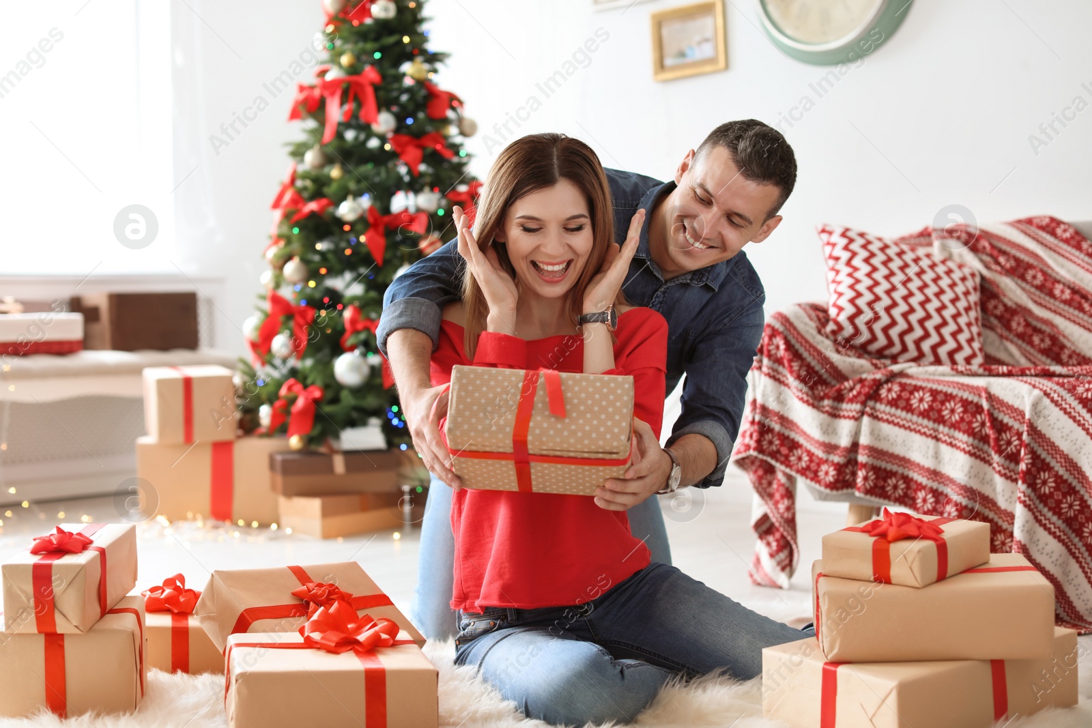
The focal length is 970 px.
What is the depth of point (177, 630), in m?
1.594
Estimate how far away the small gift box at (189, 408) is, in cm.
315.4
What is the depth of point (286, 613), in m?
1.510
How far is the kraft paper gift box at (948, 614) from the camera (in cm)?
133.1
